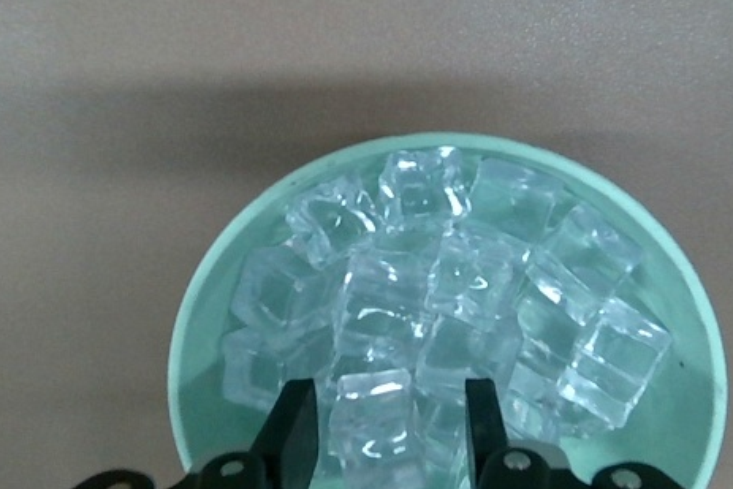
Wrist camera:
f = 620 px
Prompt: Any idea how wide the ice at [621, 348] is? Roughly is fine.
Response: roughly 2 centimeters

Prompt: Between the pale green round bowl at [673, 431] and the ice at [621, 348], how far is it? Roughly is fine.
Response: It comes to 2 centimeters.

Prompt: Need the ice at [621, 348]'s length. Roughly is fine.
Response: 3 centimeters.

